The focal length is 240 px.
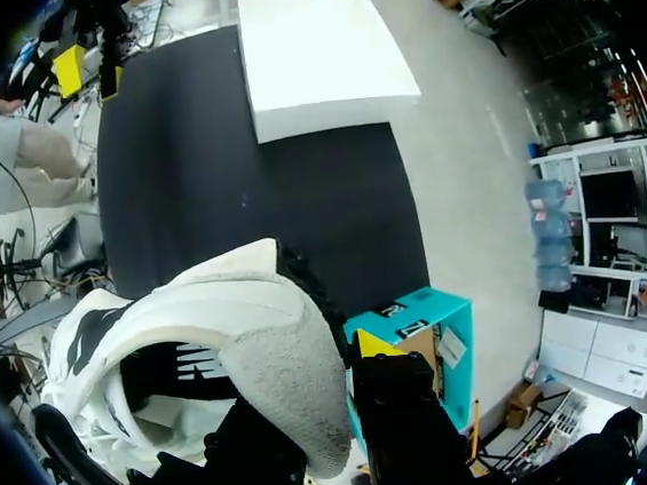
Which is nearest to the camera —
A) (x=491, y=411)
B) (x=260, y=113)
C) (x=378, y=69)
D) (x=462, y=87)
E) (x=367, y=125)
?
(x=260, y=113)

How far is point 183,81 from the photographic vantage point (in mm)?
403

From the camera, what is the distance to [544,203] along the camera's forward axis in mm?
1531

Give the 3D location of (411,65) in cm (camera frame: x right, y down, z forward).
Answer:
(64.6, -136.3, 140.5)

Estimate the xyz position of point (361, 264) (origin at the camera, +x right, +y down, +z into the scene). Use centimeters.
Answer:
(7.9, 4.7, 50.5)

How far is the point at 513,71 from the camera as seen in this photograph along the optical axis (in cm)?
174.8

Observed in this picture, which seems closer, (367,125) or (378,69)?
(378,69)

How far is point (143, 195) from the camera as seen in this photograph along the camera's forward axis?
39.8 centimetres

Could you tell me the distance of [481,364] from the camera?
1632 millimetres

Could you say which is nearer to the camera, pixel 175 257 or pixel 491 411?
pixel 175 257

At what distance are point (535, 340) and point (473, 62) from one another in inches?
126.36

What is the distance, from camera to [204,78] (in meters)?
0.414

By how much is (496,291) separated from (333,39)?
2071mm

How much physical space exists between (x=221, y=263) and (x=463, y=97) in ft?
7.277

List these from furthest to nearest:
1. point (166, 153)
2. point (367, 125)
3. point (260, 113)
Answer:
point (367, 125) → point (166, 153) → point (260, 113)

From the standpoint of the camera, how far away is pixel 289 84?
0.320 metres

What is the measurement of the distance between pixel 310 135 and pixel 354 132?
99mm

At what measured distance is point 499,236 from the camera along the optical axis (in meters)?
1.609

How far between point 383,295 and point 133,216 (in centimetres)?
57.3

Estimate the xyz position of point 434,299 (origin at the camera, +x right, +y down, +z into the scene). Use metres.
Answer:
(0.228, 0.118, 0.455)

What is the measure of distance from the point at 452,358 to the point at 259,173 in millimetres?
599

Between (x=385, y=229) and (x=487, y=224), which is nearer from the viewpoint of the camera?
(x=385, y=229)

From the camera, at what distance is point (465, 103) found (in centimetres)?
151.9
